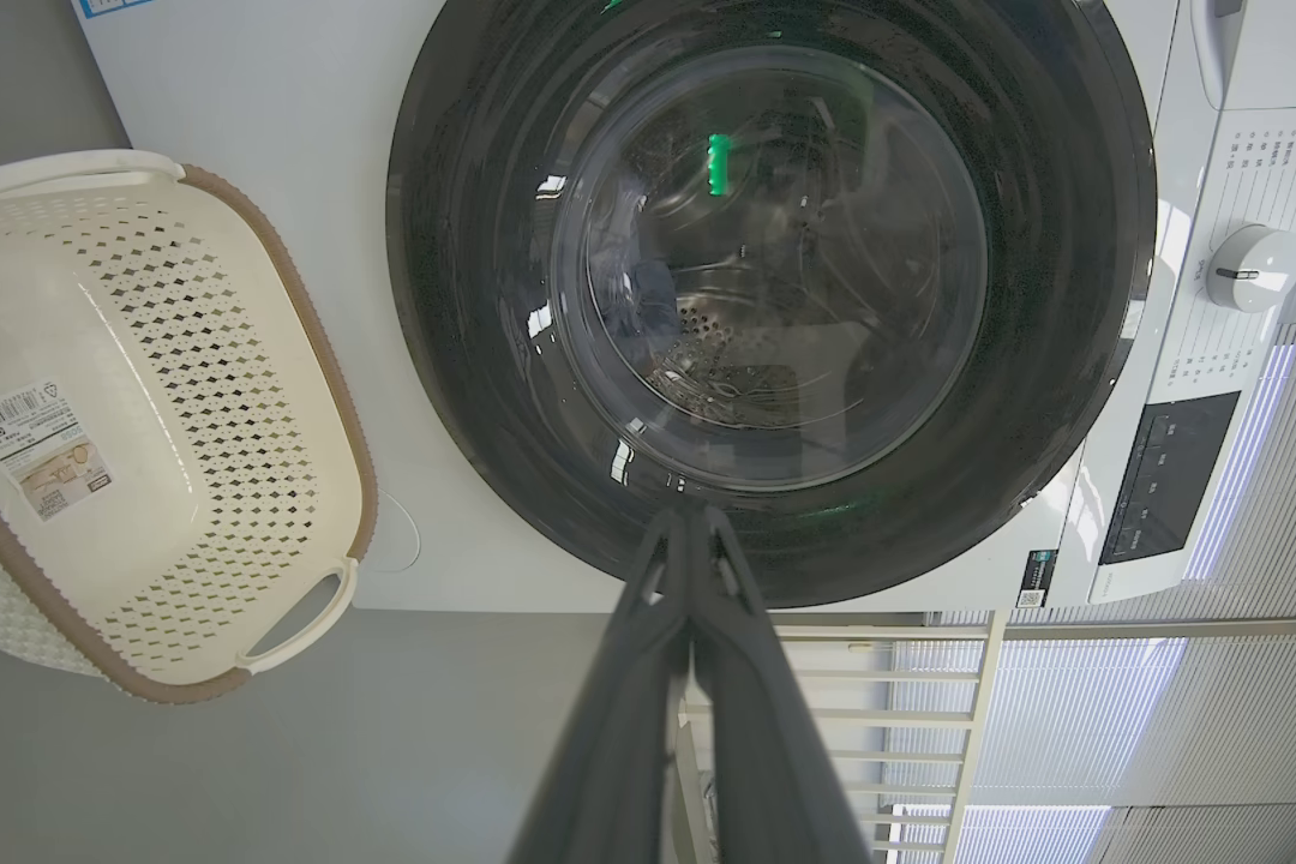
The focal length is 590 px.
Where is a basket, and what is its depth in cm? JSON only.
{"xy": [160, 484], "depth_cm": 42.5}
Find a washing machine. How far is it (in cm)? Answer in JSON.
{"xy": [816, 265], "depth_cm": 41.1}
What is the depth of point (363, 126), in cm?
36.9
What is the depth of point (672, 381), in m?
0.460
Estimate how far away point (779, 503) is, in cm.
44.3
